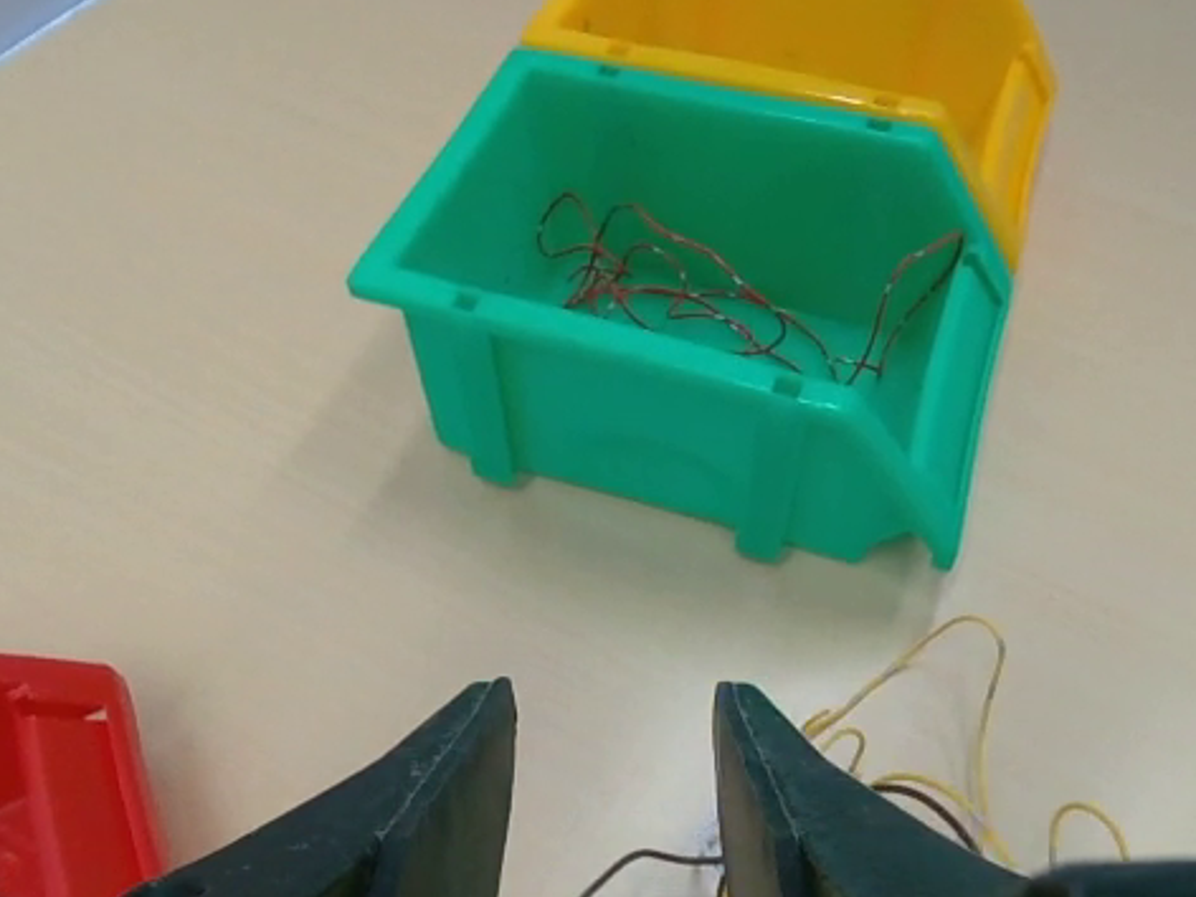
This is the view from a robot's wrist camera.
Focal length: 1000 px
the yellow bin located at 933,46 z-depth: 0.385 m
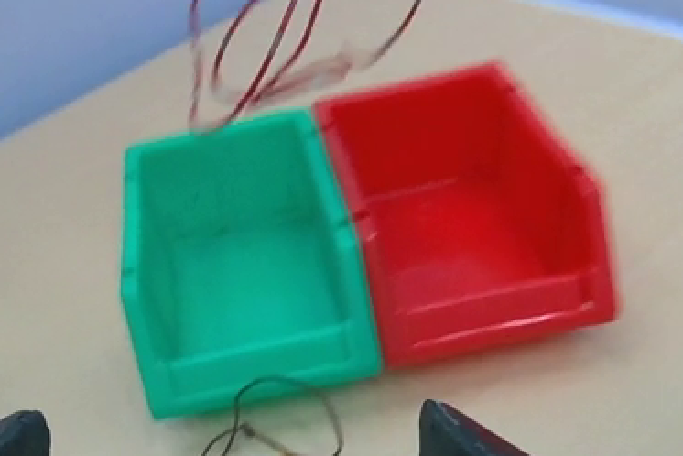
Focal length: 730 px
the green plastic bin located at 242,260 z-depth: 0.477 m
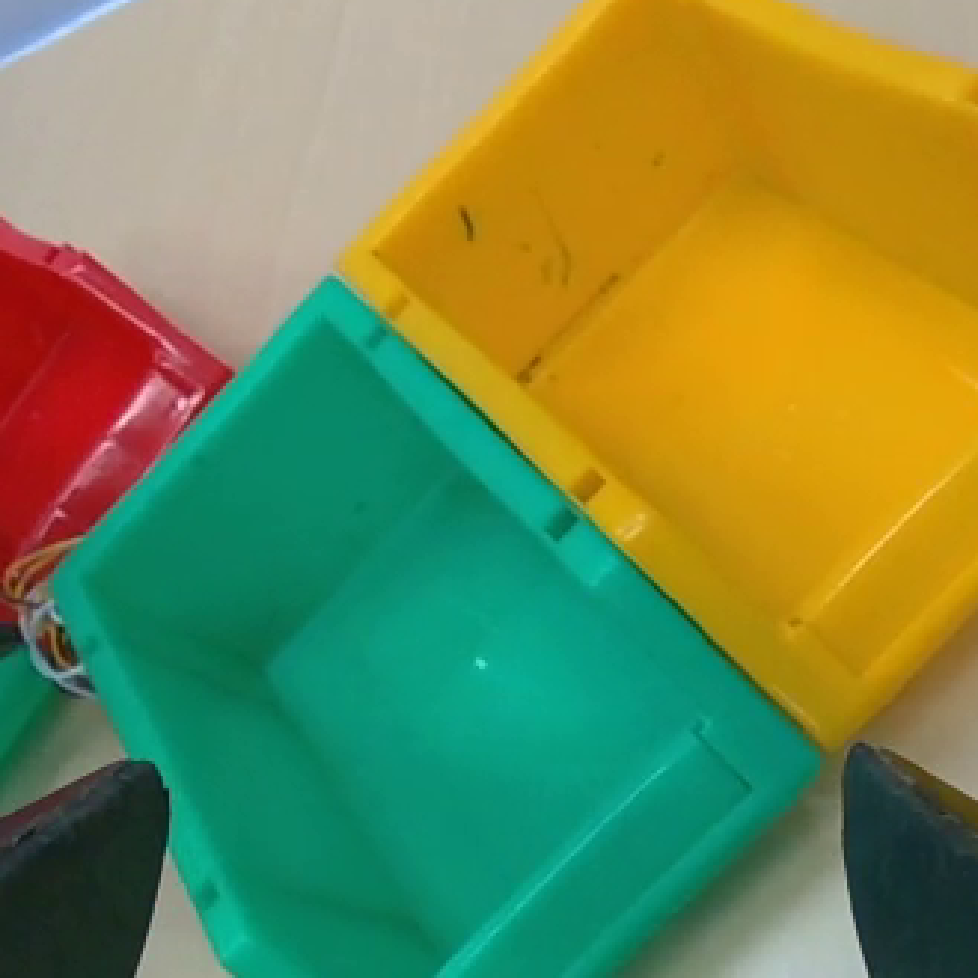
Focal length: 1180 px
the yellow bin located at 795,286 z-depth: 0.326 m
